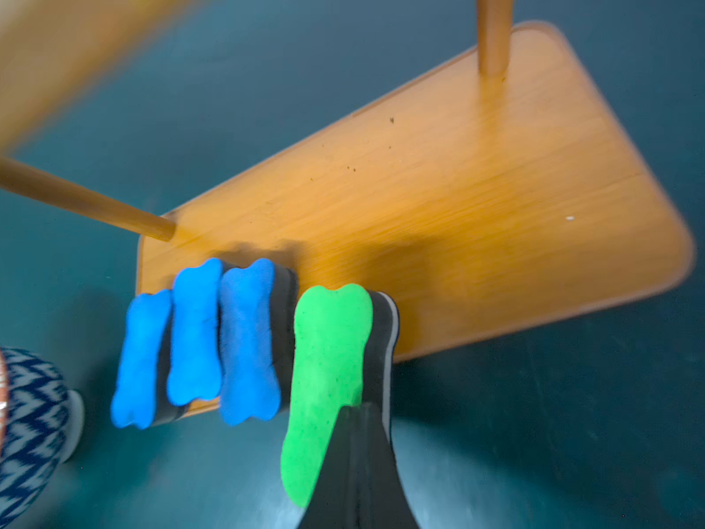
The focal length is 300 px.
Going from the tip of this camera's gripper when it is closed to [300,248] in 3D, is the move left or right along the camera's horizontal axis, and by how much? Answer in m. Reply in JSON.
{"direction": "left", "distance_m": 0.034}

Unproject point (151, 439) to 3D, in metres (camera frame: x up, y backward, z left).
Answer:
(-0.105, -0.187, 0.129)

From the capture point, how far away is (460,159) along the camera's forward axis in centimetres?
15.9

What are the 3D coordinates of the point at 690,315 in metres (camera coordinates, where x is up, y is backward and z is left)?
(-0.018, -0.114, -0.125)

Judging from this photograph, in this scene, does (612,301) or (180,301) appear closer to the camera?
(612,301)

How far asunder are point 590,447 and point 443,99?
0.17m

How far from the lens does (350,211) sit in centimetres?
17.4

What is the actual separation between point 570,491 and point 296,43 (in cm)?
30.1

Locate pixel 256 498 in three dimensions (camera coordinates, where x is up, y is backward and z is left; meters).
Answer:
(-0.114, -0.155, 0.050)

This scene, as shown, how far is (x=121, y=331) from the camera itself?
0.22 m

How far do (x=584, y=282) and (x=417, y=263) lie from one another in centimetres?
6.9

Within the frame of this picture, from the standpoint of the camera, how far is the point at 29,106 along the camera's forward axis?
86mm

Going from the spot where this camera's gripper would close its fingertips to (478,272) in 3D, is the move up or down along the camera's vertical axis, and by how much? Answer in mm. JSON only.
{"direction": "up", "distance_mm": 46}

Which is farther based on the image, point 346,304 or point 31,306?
point 31,306

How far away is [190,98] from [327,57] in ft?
0.47

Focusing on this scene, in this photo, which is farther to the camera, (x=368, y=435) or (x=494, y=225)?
(x=494, y=225)

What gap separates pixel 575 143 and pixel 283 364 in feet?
0.56

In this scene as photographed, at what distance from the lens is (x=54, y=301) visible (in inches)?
10.49

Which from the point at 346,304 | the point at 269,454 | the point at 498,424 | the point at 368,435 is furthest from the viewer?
the point at 269,454

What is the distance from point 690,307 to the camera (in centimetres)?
11.4

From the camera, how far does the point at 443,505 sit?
12.6 centimetres

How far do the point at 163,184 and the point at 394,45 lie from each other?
21.2cm

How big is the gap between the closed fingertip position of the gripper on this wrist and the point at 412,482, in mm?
59

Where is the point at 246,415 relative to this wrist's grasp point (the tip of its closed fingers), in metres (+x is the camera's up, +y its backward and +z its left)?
(-0.014, -0.038, 0.050)

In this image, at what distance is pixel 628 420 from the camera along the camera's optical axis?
0.11m

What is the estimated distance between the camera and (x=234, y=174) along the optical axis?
0.22 metres

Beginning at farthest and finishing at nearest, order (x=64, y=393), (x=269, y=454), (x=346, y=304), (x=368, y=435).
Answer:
(x=64, y=393), (x=269, y=454), (x=346, y=304), (x=368, y=435)
